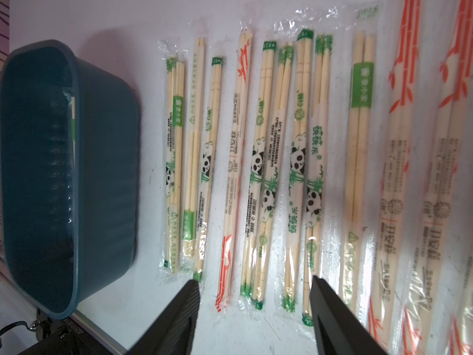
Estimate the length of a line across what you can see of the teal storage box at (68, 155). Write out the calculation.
Real size ~ 22.0 cm
Opposite edges: (67, 47), (71, 312)
Size in pixels = sqrt((71 - 67)**2 + (312 - 47)**2) = 265 px
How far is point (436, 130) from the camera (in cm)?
12.1
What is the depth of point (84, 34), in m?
0.264
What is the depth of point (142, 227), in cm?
23.4
